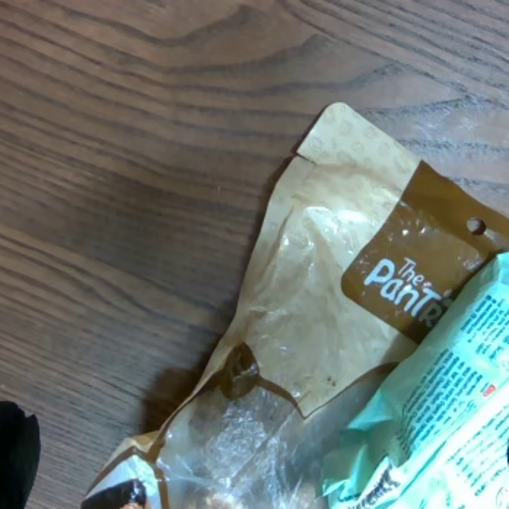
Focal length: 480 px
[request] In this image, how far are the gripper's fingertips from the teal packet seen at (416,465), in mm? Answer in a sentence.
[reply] Distance from the claw tips to the teal packet seen at (416,465) is estimated at 105 mm.
